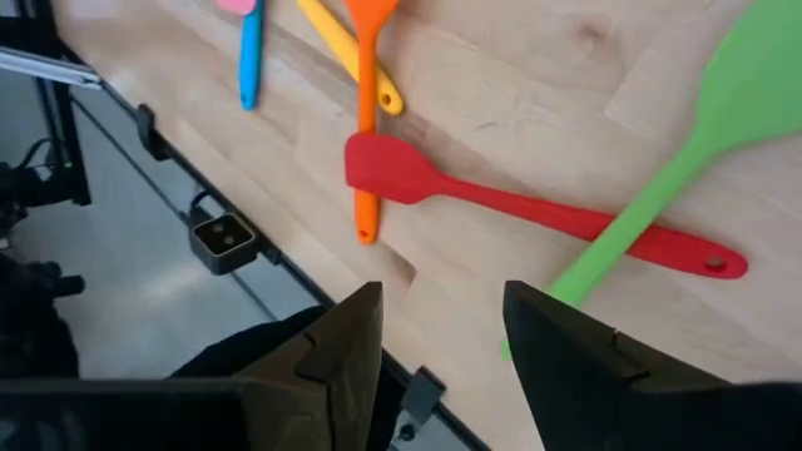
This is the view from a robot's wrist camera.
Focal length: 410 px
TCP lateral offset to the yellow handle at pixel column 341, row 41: Left: 48 mm
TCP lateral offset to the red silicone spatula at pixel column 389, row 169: Left: 19 mm
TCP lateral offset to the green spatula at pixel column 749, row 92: Right: 116 mm
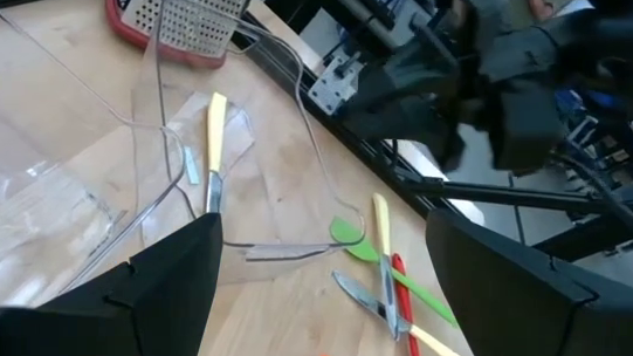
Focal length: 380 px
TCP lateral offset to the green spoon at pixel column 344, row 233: Right: 61 mm
